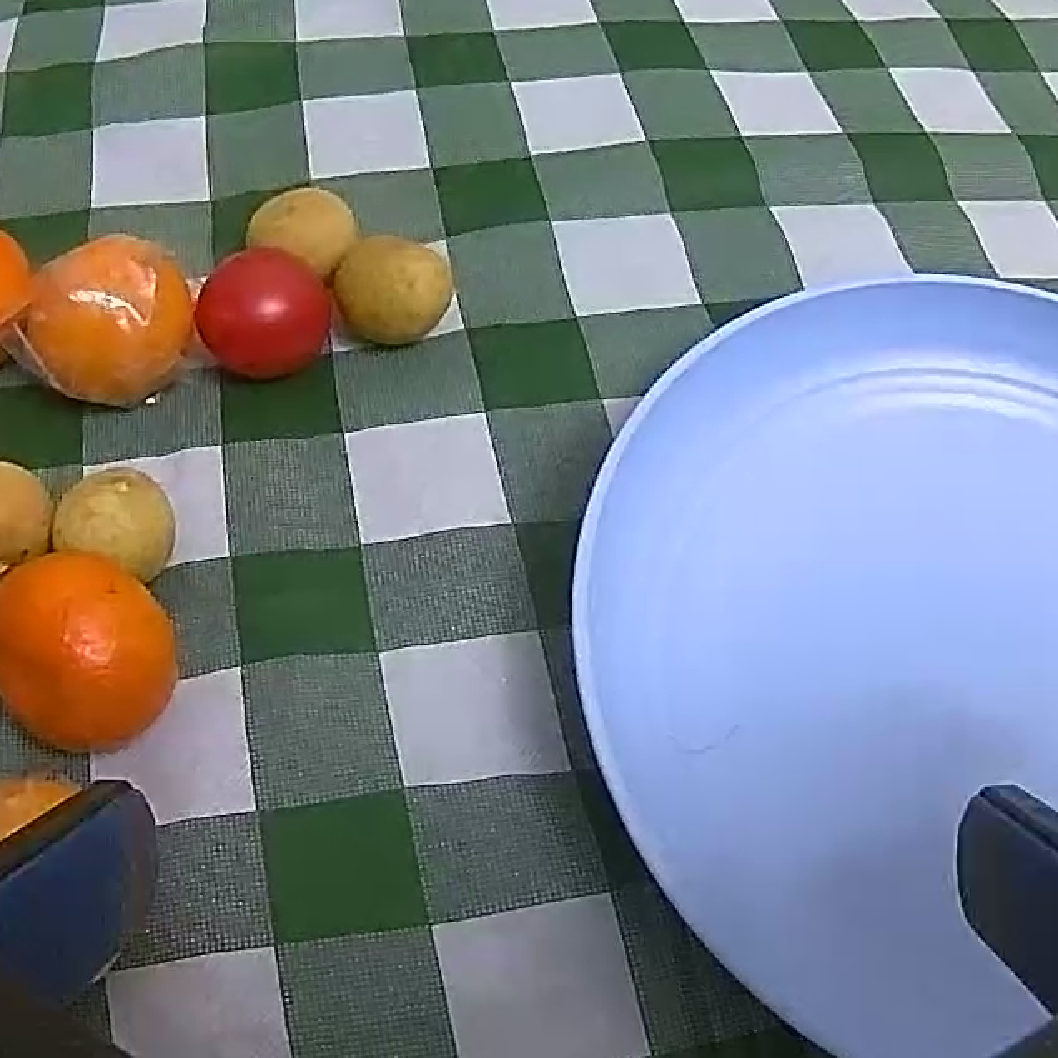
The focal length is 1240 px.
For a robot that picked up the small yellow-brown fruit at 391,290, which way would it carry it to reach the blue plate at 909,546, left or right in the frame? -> right
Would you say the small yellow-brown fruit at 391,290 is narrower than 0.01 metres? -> No.
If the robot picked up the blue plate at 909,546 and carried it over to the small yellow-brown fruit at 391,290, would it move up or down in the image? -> up
